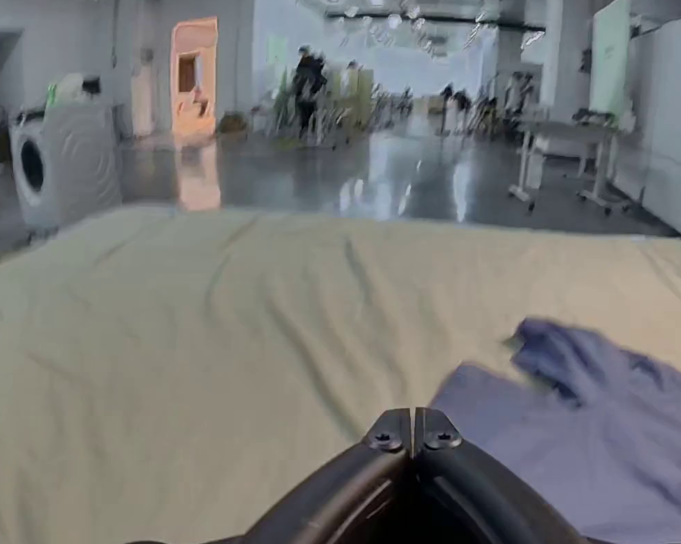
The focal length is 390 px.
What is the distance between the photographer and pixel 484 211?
2.841 metres

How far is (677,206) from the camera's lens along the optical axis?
2222 millimetres

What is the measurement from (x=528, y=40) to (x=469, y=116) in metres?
1.868

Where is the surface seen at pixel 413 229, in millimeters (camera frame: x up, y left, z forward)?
(105, -181, 955)

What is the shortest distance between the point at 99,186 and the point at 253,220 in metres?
1.956

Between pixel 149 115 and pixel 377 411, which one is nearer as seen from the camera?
pixel 377 411

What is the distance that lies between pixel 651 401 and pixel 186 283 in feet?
2.476

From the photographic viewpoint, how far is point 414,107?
6392mm

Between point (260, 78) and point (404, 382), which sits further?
point (260, 78)

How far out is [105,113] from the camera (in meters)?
2.220

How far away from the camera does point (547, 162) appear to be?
472.5cm

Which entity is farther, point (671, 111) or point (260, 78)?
point (260, 78)

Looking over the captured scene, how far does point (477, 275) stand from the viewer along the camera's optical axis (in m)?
0.715

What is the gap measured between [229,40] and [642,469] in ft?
25.233

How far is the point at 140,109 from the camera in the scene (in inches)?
256.21

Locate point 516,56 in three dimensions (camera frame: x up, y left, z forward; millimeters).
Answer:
(3820, -2993, 5704)

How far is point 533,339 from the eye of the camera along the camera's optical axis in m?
0.500

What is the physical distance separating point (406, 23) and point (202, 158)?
4.341 metres

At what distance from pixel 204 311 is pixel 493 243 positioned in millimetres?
648

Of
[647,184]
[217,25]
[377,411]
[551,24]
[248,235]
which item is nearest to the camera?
[377,411]

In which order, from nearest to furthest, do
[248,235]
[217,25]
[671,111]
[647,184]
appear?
1. [248,235]
2. [671,111]
3. [647,184]
4. [217,25]

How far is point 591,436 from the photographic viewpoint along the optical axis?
1.146 ft

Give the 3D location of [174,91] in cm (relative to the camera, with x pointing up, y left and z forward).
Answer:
(334.1, 332.7, 668.8)
